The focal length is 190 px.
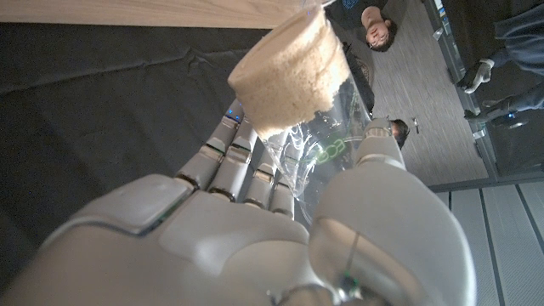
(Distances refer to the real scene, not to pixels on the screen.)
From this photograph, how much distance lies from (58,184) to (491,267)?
7.223 ft

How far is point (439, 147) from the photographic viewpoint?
5.823ft

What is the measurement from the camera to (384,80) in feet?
5.708

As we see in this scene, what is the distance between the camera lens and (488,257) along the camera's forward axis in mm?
1342

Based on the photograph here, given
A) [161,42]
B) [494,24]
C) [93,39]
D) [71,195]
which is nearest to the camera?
[71,195]

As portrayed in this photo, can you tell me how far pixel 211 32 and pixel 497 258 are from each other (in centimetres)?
213.7

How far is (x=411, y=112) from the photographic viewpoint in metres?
1.748

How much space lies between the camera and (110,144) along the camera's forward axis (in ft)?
1.166

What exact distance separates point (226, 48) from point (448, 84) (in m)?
1.765

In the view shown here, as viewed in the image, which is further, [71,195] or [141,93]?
[141,93]

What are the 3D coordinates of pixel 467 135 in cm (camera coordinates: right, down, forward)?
(160.5, -18.6, 158.2)

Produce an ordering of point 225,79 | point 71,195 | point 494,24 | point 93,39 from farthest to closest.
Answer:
point 494,24 → point 225,79 → point 93,39 → point 71,195

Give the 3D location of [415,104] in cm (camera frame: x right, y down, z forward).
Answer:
(125.5, -46.1, 169.6)

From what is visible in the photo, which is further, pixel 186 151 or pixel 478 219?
pixel 478 219

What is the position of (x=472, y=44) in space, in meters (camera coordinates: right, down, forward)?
(1.231, -0.665, 1.182)

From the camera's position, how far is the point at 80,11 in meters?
0.344

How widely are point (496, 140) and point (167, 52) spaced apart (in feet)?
7.314

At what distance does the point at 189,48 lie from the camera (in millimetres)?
488

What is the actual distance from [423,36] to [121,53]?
6.167ft

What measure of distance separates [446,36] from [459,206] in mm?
1272

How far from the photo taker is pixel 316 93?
93 millimetres

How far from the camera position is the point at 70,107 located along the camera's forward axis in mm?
334

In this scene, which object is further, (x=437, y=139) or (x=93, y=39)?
(x=437, y=139)
